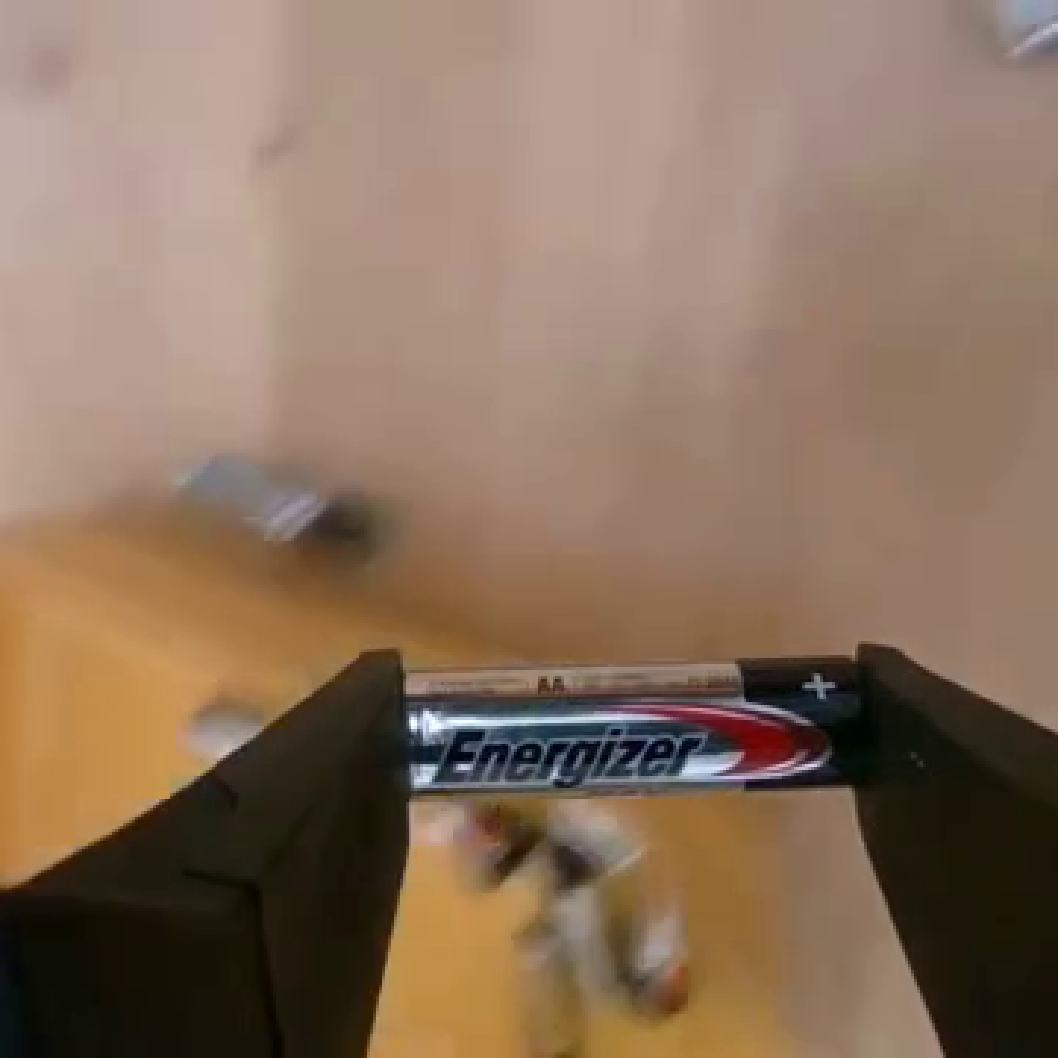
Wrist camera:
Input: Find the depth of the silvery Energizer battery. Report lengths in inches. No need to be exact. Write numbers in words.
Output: Four inches.
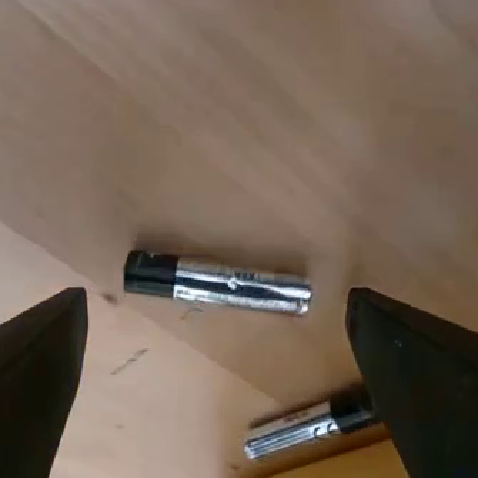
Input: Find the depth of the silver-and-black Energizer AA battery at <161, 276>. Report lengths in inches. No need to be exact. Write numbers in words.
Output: Four inches.
